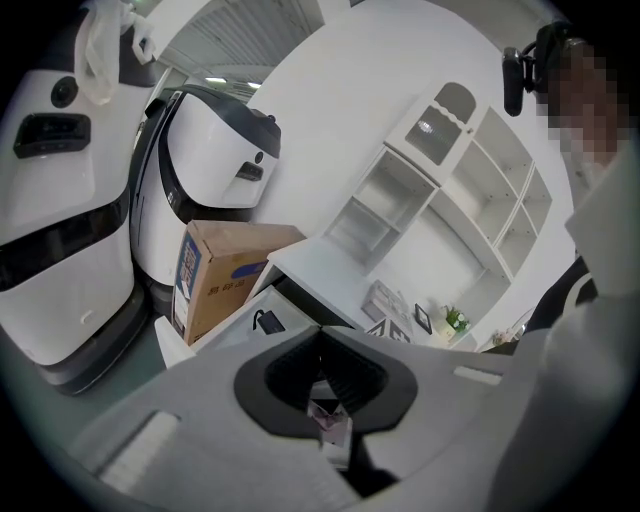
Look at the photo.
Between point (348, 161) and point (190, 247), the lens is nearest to point (190, 247).
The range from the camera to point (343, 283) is 466 mm.
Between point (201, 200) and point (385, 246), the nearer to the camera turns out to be point (201, 200).
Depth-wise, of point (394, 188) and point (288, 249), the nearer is point (288, 249).
